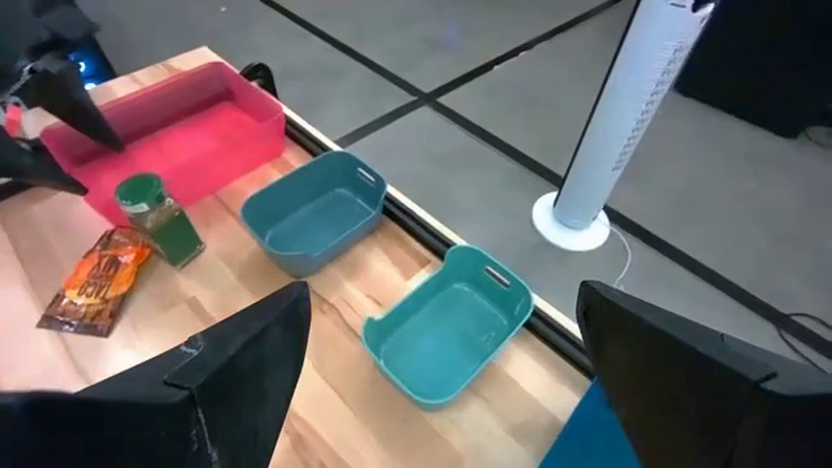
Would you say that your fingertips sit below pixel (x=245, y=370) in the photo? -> no
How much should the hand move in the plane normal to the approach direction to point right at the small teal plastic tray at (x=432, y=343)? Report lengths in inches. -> right by 0.3 inches, down by 8.0 inches
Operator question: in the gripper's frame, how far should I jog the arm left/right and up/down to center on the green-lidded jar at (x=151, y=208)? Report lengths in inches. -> left by 10.6 inches, down by 2.7 inches
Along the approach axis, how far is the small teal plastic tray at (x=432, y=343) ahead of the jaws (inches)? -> 10.6 inches
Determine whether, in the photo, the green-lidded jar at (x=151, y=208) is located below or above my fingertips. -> above
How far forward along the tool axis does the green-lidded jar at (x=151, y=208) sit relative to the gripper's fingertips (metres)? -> 0.300 metres
